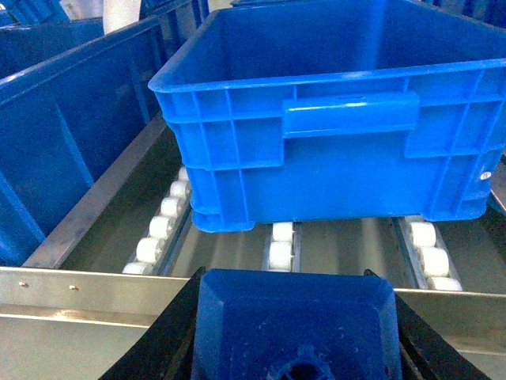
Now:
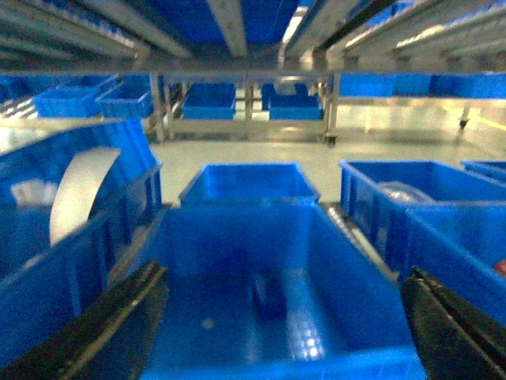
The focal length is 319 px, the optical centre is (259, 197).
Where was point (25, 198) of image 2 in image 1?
[76, 13]
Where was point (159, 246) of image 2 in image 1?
[214, 39]
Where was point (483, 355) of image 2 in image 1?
on the gripper
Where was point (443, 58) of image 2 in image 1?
out of view
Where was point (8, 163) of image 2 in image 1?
out of view
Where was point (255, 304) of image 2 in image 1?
hidden
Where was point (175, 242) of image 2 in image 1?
[230, 50]
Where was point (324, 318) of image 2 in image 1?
hidden
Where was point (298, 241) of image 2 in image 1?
[365, 46]
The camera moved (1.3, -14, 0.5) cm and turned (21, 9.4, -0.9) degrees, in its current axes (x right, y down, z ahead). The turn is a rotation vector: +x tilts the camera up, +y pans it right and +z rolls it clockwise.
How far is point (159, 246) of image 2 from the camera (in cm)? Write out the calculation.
Same point in image 1: (214, 39)
Lens distortion: small
Without the rotation = (214, 39) rotated by (-21, -9.4, 0.9) degrees = (167, 163)
Disparity in y = 163 - 246 = -83 px
Pixels from centre = 163 - 197 = -34 px
Depth = (focal length × move down - pixels from centre × move ahead) / disparity = (319 × (-14) - (-34) × 0.5) / (-83) = (-4466 - (-17)) / (-83) = -4449 / (-83) = 53.6 cm
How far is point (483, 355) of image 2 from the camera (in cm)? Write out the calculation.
Same point in image 1: it moves with the camera, so can't triangulate
Depth ≈ 6.8 cm
